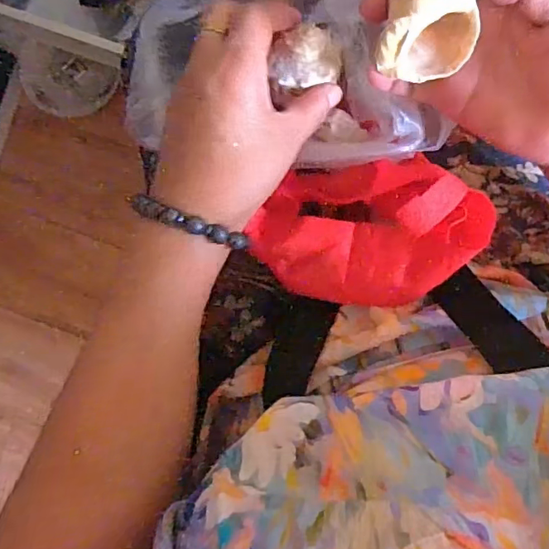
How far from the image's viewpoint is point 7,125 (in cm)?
88.9

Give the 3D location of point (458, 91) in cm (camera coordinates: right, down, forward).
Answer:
(10.4, -10.3, 26.0)

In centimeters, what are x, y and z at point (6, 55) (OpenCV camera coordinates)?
(-39.6, -34.3, 82.7)

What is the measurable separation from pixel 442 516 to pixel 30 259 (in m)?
0.97

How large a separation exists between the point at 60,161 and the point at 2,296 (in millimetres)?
264

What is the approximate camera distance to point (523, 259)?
320mm

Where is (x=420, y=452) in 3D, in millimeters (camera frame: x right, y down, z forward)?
(71, 82, 241)

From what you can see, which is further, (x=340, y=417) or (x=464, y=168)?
(x=464, y=168)

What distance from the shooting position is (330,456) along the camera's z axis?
10.11 inches

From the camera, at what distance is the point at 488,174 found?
0.32m

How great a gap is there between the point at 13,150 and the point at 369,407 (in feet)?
2.81

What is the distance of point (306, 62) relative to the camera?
295mm

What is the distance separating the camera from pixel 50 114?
2.975 ft

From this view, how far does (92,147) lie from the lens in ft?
3.25

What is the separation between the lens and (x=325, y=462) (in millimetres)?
257

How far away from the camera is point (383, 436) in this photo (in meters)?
0.25

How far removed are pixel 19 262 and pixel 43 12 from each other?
0.44 meters

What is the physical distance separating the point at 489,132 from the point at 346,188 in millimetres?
96

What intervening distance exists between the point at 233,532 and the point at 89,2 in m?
0.68
